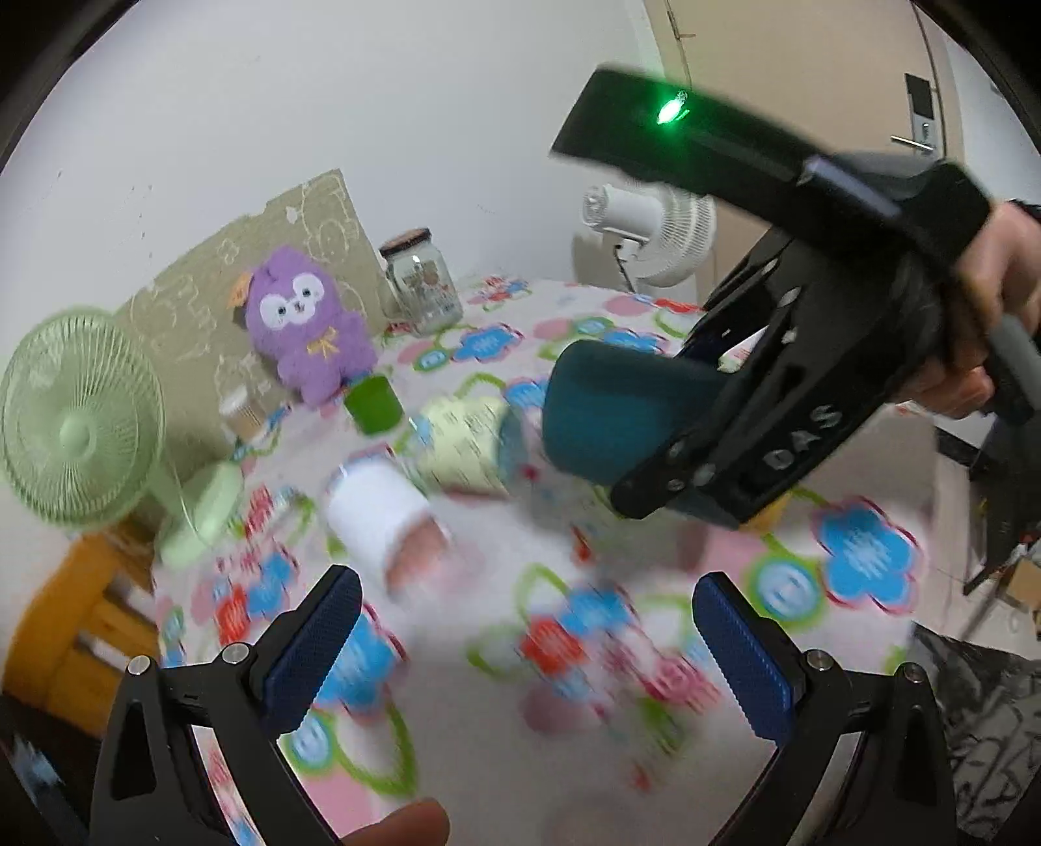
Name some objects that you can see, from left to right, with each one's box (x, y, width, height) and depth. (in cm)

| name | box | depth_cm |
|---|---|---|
| purple plush toy | [245, 246, 132, 161] | 42.6 |
| small white bottle | [324, 457, 142, 163] | 22.4 |
| green cup | [344, 374, 59, 62] | 37.5 |
| glass jar | [379, 228, 84, 108] | 48.1 |
| white fan | [582, 184, 134, 106] | 70.2 |

